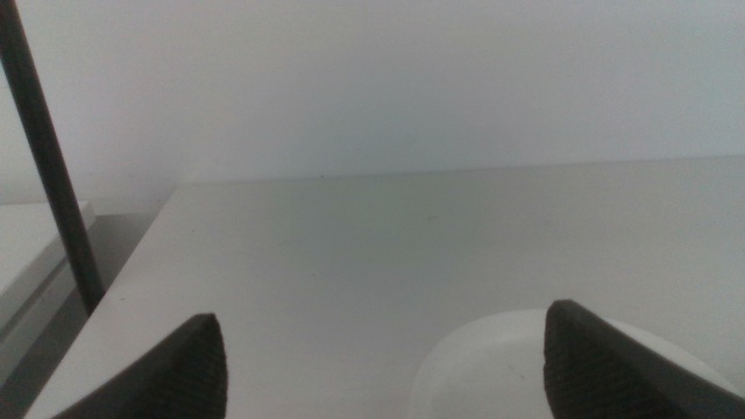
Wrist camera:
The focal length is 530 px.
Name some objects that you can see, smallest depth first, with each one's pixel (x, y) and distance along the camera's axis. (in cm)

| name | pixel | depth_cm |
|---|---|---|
| white plate | [488, 367] | 34.2 |
| black pole | [18, 63] | 35.4 |

